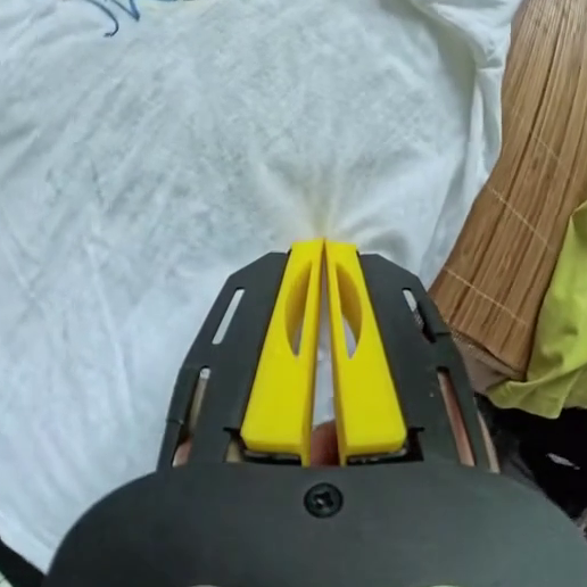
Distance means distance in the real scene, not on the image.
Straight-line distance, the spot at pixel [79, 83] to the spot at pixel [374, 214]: 189 mm.
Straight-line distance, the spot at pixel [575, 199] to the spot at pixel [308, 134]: 255 mm.
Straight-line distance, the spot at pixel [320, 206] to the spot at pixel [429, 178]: 72 mm.
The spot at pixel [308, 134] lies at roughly 163 mm from the camera.
